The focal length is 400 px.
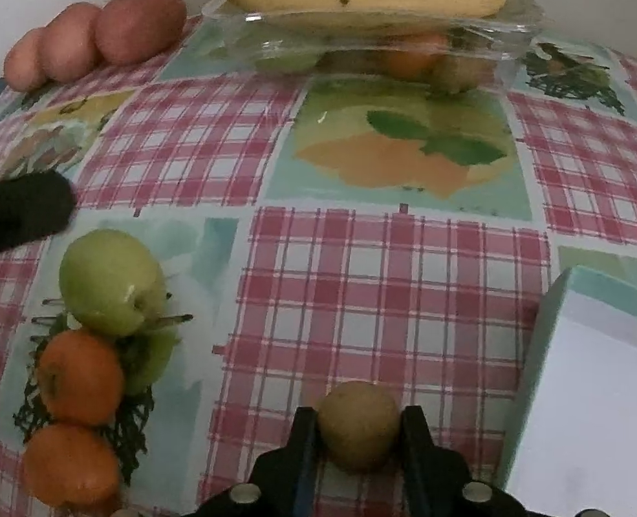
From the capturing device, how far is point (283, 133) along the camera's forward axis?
0.638ft

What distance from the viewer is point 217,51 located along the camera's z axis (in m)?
0.274

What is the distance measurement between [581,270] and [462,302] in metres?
0.046

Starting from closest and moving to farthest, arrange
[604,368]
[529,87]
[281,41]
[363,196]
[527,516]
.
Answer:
[527,516], [604,368], [363,196], [281,41], [529,87]

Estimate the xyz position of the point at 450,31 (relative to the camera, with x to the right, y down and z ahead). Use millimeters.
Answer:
(63, -118, 171)

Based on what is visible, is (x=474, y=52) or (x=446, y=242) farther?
(x=474, y=52)

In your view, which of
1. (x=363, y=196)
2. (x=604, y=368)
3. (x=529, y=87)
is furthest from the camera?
(x=529, y=87)

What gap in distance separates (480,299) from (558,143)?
4.45 inches

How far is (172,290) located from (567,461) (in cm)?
16.4

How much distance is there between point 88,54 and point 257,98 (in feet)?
0.686

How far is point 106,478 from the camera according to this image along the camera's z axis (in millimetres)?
103

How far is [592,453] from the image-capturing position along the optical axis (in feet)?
0.331

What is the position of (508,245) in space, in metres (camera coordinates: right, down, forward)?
(0.075, -0.007, 0.145)

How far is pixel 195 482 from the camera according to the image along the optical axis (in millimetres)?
116

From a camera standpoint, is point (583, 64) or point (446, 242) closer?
point (446, 242)

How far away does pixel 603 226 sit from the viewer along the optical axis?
0.145 metres

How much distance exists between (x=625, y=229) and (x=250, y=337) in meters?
0.172

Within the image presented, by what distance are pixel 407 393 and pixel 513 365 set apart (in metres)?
0.040

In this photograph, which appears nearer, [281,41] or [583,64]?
[281,41]

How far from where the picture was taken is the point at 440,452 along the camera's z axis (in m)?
0.087

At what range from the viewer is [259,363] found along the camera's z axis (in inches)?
5.41

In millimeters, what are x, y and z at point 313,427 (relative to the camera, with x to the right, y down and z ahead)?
(-2, 47, 103)

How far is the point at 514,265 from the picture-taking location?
0.463ft
